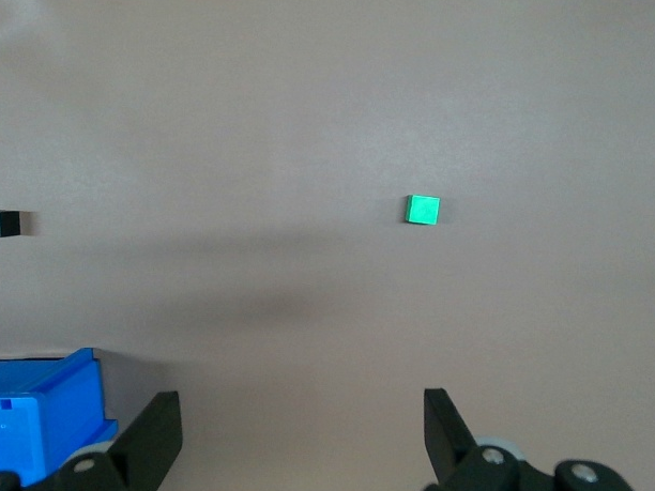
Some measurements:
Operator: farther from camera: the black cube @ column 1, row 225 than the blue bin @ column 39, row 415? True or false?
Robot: True
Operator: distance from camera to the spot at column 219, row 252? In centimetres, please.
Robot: It's roughly 59.1cm from the lens.
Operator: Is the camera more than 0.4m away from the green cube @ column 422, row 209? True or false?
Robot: True
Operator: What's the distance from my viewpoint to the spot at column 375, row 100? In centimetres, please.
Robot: 55.0cm.
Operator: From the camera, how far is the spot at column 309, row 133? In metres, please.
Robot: It's about 0.561m away.
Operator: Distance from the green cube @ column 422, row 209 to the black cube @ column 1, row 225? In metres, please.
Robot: Around 0.574m, point to point.
